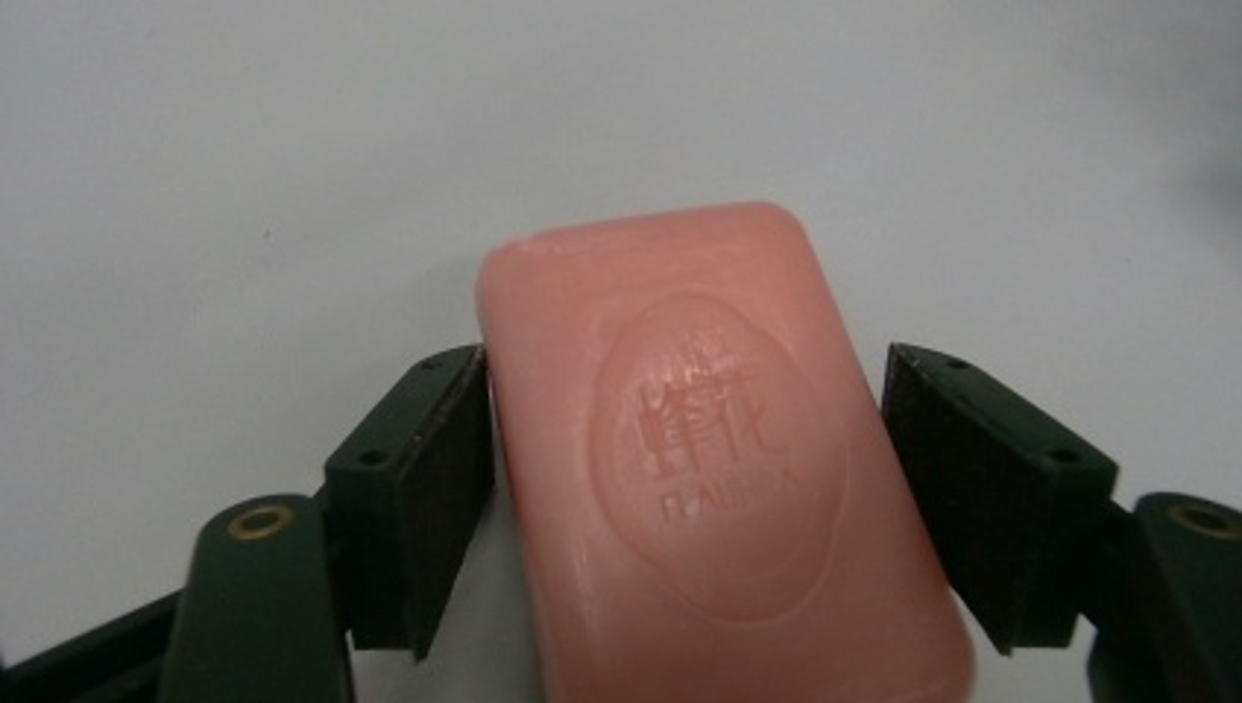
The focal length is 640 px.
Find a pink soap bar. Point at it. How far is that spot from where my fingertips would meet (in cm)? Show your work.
Where the fingertips would meet: pixel (675, 394), depth ≈ 11.4 cm
Pink soap bar: pixel (736, 575), depth ≈ 7.8 cm
Ahead = object depth − fingertip depth = 7.8 − 11.4 = -3.6 cm
Right of the fingertips ≈ 0.5 cm
Down from the fingertips ≈ 2.0 cm
Straight-line distance = √(ahead² + right² + down²) = √((-3.6)² + 0.5² + 2.0²) = 4.1 cm
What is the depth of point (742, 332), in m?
0.09
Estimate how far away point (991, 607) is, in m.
0.07
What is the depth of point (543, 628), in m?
0.08
